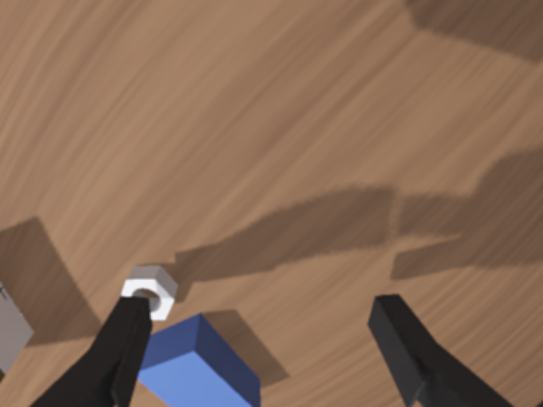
[INFO] the surface at (336, 197) to the block at (200, 375) dist (metres): 0.08
[INFO] estimated depth of the nut at (156, 281) (metres): 0.11
[INFO] measured depth of the surface at (536, 191) (metres): 0.13
[INFO] depth to the block at (200, 375) (metres): 0.12
[INFO] lens-to-surface at (491, 355) distance (metres): 0.17
